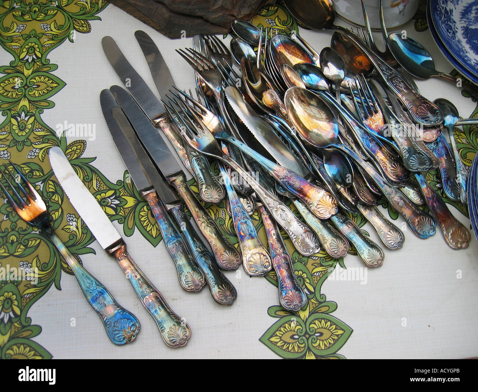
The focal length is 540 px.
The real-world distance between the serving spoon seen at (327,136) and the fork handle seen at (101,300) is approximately 27 cm.
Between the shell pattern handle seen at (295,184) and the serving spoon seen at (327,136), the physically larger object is the serving spoon.
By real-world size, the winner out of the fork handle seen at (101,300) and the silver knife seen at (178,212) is the silver knife.
